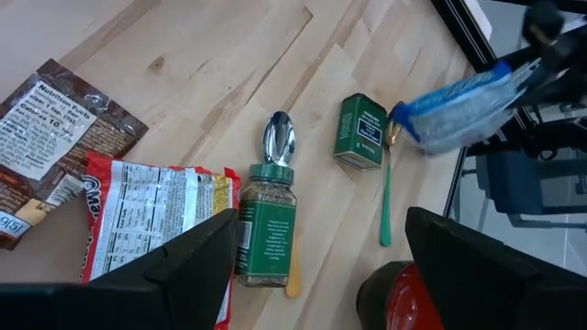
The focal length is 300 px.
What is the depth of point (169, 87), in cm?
26.6
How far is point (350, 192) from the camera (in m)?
0.377
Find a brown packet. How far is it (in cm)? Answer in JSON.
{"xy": [61, 119], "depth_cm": 20.9}
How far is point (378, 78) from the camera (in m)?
0.440
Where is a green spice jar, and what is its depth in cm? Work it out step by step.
Pixel: (268, 198)
Opposite edges: (262, 286), (270, 164)
Span in the image = √((270 - 262)² + (286 - 164)²) = 122 px
True span ≈ 10.5 cm
Depth = focal length · true span / span in the image = 300 · 10.5 / 122 = 25.8 cm
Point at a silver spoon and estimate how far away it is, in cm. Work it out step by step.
Pixel: (278, 136)
Opposite edges: (262, 138), (294, 138)
Span in the image = 294 - 262 = 32 px
True span ≈ 3.4 cm
Depth = focal length · true span / span in the image = 300 · 3.4 / 32 = 31.9 cm
